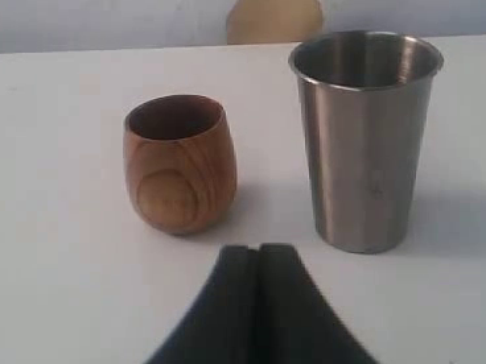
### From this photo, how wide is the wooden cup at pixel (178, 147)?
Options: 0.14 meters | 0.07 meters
0.07 meters

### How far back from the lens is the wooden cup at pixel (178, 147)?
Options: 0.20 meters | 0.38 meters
0.38 meters

